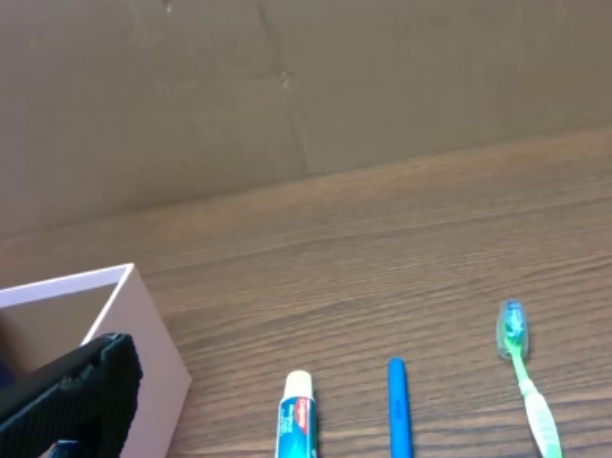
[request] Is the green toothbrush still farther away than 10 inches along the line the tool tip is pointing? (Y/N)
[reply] N.
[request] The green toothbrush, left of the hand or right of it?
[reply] Confirmed: right.
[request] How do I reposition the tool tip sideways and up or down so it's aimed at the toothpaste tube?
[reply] Jog 1.8 inches to the left and 6.9 inches down.
